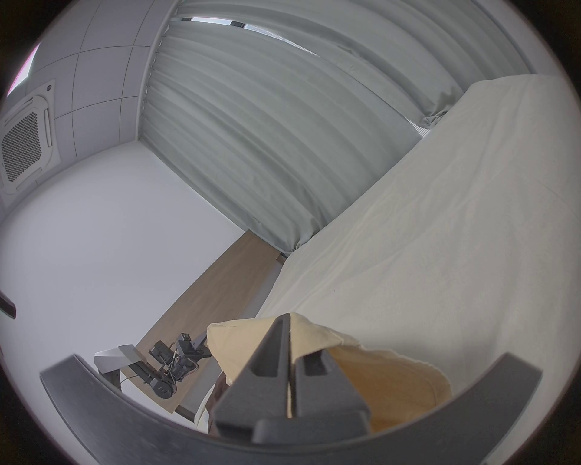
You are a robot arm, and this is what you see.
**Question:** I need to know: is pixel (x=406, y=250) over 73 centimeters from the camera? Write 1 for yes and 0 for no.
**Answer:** 0

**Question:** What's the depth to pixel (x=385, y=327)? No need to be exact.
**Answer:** 24 centimeters

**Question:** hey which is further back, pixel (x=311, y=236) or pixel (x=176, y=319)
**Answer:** pixel (x=311, y=236)

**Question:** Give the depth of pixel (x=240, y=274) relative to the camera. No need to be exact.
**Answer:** 119 centimeters

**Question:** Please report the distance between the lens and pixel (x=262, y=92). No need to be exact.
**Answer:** 81 centimeters

